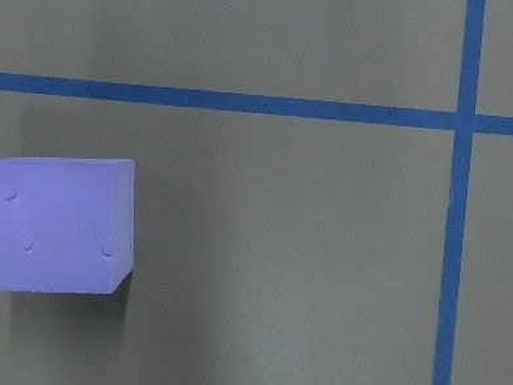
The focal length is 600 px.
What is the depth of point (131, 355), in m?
0.34
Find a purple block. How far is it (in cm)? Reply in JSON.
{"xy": [56, 213], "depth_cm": 27.8}
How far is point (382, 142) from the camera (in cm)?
33.5
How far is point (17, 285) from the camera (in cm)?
27.7
